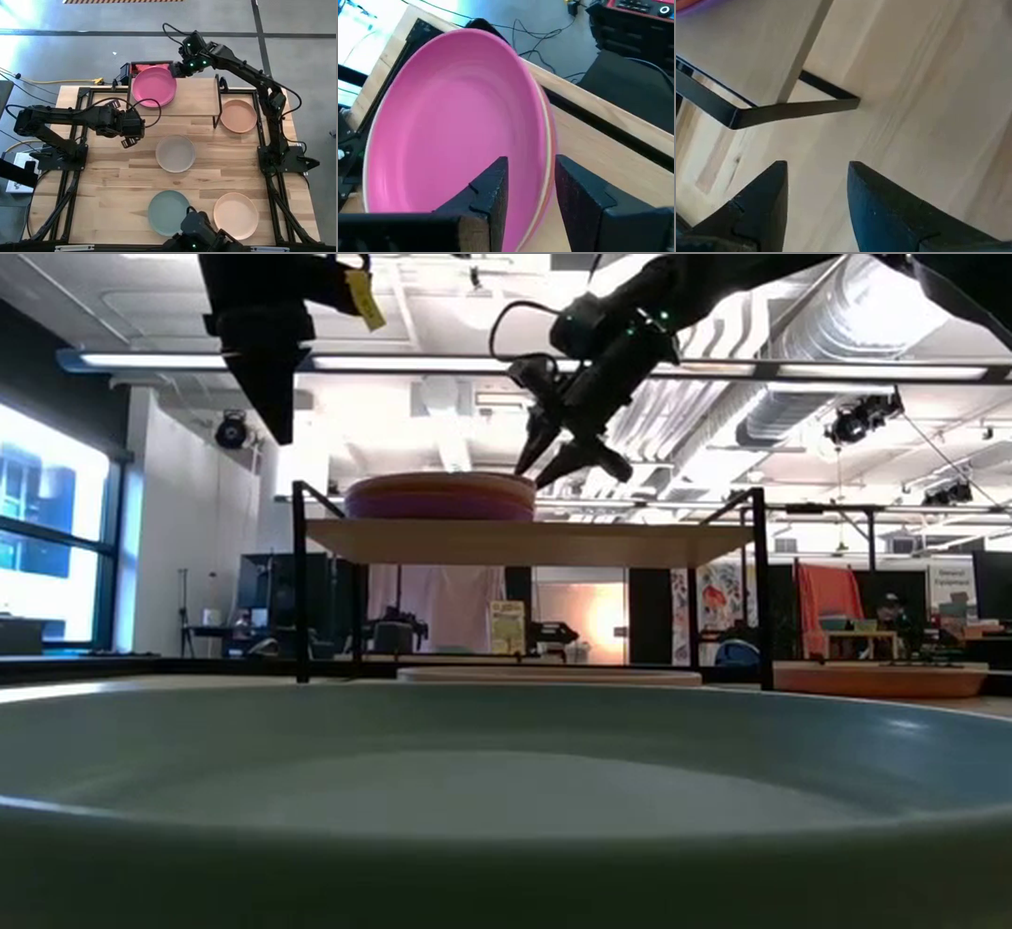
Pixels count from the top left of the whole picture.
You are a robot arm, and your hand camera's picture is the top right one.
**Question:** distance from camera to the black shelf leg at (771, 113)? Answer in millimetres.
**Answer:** 162 millimetres

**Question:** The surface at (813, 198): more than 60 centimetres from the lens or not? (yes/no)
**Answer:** No

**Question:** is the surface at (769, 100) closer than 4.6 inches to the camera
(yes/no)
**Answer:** No

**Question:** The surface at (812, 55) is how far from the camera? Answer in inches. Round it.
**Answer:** 13 inches

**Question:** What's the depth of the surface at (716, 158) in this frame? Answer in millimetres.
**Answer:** 363 millimetres

